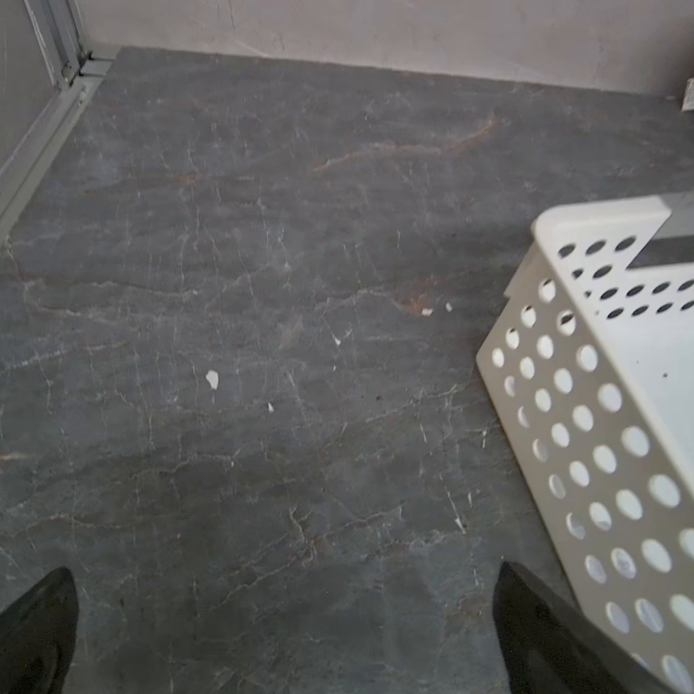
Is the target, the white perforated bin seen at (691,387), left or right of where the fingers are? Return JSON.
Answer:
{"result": "right"}
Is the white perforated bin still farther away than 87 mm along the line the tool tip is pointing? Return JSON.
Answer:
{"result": true}
